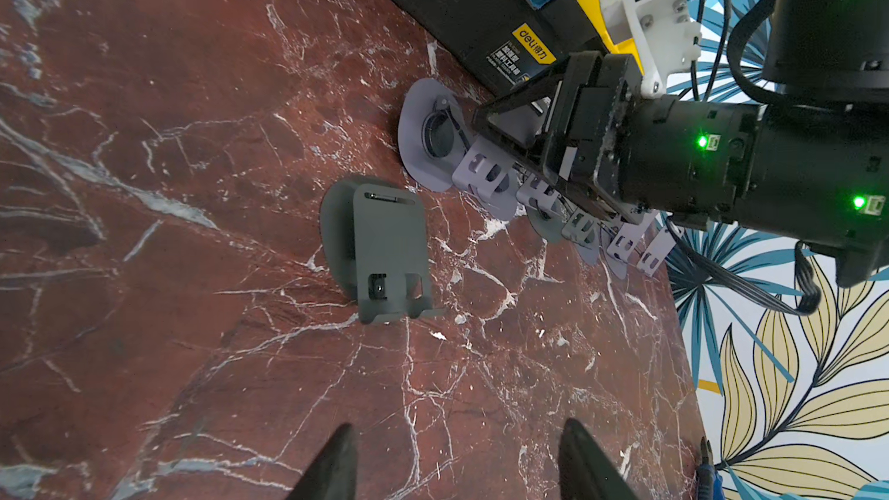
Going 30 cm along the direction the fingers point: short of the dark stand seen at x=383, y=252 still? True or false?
false

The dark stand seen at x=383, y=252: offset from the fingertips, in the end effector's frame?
The fingertips will meet the dark stand seen at x=383, y=252 after a gripper-frame move of 47 mm to the left, 46 mm down and 151 mm forward.

